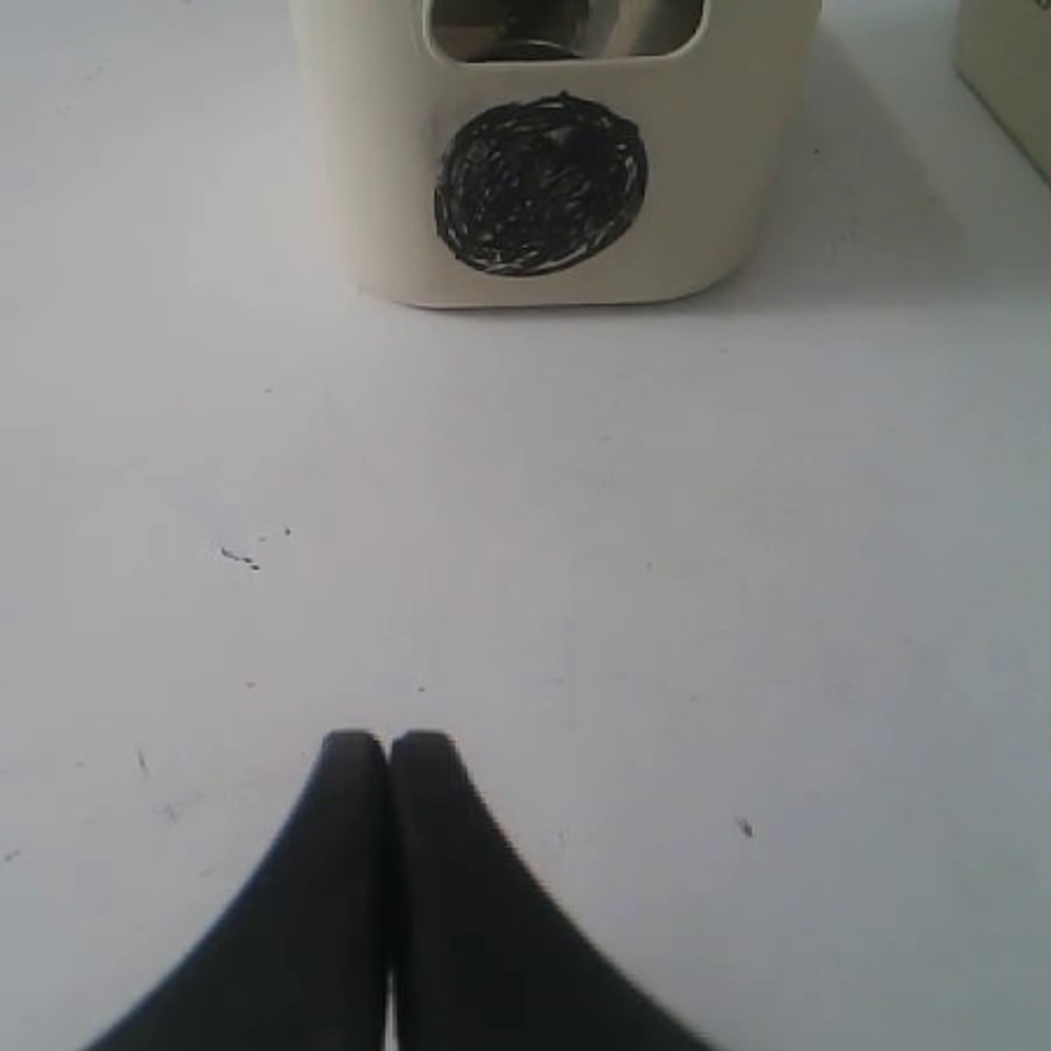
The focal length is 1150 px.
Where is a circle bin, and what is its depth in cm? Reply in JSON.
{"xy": [526, 150], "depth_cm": 34.9}
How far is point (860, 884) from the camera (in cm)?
24.0
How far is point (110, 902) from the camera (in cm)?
24.3
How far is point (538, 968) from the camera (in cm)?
7.5
